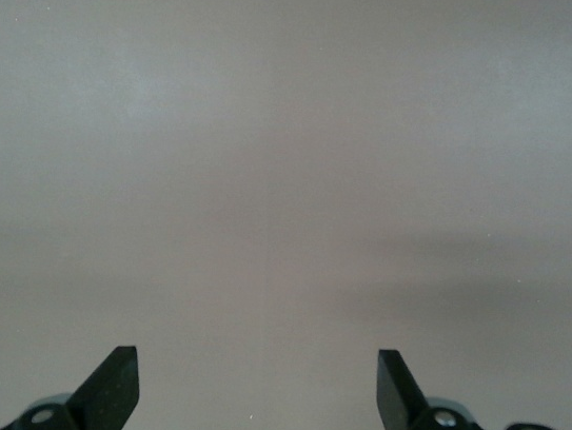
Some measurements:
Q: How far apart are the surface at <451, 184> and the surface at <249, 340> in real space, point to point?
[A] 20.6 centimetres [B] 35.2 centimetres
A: [B]
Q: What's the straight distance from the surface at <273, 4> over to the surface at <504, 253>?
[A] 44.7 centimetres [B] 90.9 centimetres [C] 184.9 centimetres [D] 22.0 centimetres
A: [A]
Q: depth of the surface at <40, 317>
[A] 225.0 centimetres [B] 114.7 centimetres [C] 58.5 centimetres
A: [C]
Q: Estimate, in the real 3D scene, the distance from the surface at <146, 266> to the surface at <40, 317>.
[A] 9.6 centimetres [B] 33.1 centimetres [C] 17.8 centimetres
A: [C]
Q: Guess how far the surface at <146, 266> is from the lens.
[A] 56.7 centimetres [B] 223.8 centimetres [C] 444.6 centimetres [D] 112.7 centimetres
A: [A]
